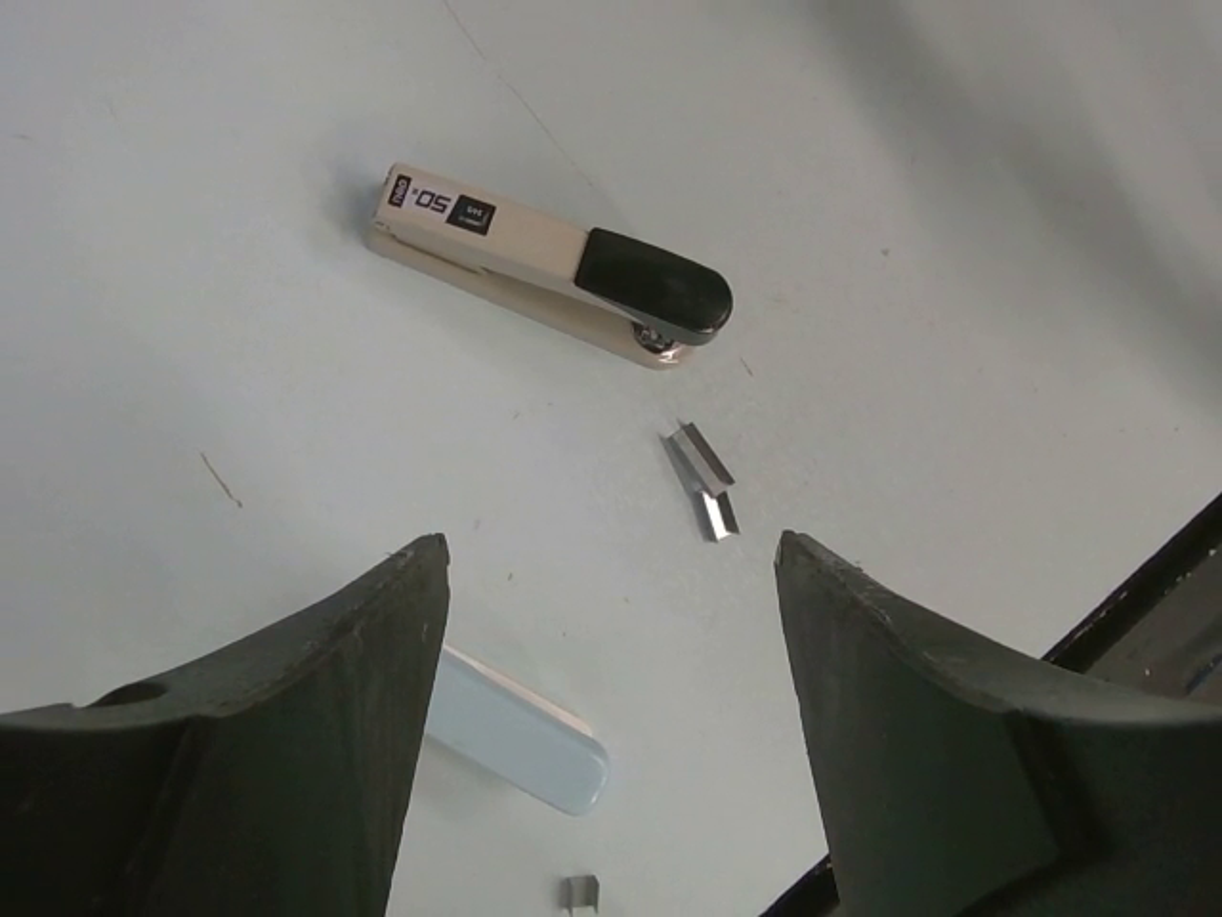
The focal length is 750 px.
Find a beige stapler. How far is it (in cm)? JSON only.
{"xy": [621, 295], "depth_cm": 29.2}
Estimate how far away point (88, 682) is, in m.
0.275
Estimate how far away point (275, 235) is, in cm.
29.9
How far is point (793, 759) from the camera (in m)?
0.371
